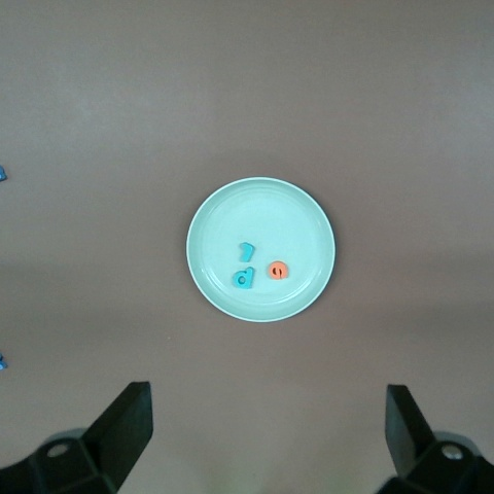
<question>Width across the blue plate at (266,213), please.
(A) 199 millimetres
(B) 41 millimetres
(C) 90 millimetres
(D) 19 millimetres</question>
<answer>A</answer>
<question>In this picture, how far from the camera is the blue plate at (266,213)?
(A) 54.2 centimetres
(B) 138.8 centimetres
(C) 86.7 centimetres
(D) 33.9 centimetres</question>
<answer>A</answer>
